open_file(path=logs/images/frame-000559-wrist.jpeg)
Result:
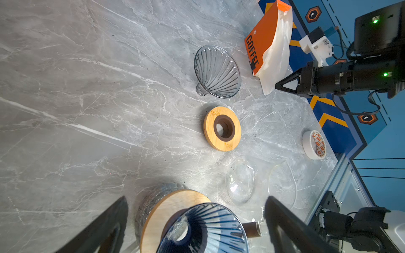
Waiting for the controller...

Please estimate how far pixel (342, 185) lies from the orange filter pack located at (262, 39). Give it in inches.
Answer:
22.9
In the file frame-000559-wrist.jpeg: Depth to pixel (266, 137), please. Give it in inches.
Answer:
16.5
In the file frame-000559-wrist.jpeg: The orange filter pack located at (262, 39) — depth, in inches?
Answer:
16.0
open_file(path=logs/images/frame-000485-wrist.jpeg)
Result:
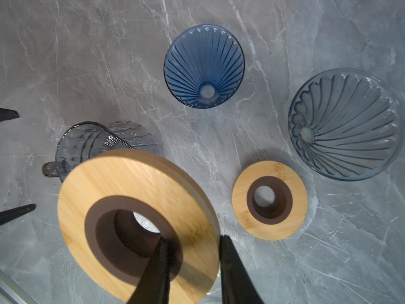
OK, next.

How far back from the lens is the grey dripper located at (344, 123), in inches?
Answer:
8.4
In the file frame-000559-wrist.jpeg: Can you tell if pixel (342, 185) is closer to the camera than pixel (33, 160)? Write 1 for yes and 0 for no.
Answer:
0
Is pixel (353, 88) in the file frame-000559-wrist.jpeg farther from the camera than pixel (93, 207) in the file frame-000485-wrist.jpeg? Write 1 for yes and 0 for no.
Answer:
1
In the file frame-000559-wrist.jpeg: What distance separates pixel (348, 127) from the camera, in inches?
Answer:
21.6
